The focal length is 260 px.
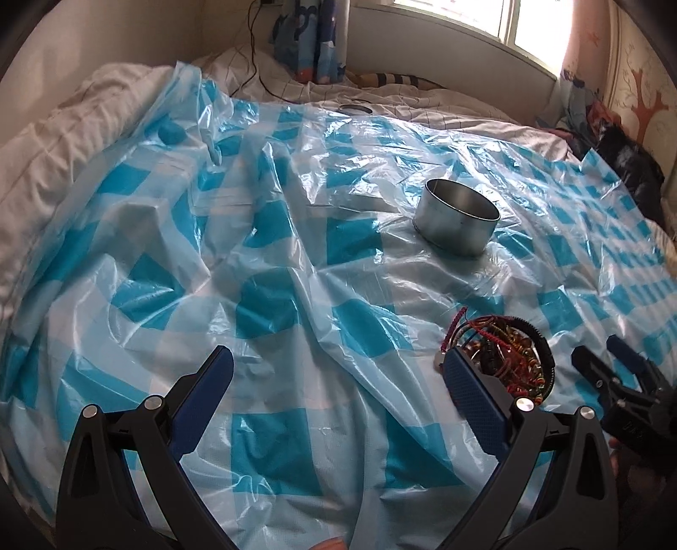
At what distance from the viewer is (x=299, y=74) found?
68.9cm

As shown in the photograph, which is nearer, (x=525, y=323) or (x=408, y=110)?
(x=525, y=323)

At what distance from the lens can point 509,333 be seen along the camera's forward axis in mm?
169

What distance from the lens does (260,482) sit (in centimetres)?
11.1

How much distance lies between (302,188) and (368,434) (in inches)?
10.19

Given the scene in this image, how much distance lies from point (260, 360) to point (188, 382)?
8.9 centimetres

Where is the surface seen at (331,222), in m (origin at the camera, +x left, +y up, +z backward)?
(0.005, 0.056, -0.273)

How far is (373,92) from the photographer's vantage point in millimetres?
762

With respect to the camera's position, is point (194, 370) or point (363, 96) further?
point (363, 96)

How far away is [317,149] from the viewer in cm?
40.1

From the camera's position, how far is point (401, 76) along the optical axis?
83.6 cm

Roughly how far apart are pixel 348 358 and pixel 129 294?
17.2 cm

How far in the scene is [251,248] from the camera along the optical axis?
9.32 inches

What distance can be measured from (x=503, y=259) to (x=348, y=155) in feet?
0.883

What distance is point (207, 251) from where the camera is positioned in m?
0.244

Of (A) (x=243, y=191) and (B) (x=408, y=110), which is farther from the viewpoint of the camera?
(B) (x=408, y=110)

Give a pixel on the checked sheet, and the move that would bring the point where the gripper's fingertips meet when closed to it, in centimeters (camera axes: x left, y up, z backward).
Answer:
[271,305], offset (4.7, 1.3, -5.4)

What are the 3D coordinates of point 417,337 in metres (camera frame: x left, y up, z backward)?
(-0.060, -0.046, -0.182)
